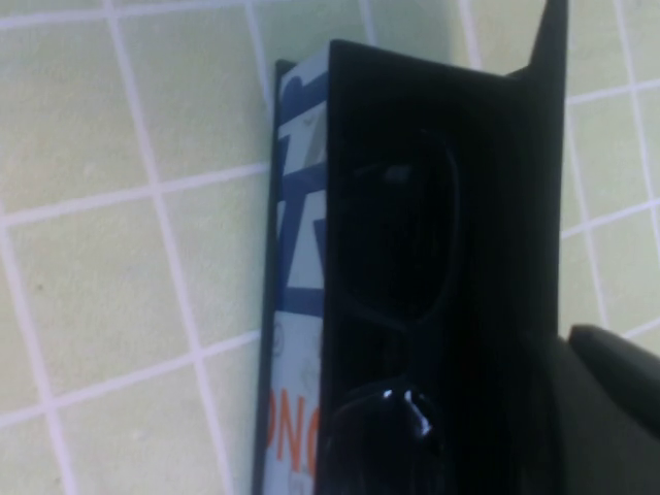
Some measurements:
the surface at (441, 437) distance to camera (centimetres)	18.8
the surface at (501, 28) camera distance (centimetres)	22.1
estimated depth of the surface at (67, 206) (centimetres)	16.5
